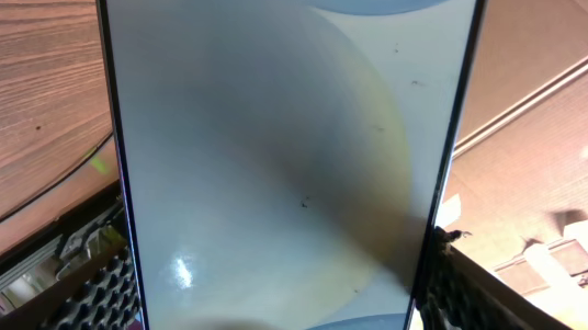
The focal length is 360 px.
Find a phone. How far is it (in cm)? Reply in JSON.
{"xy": [289, 40], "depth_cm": 6.9}
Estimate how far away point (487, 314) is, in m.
0.07
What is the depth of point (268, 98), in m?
0.07
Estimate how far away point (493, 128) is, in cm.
77.5
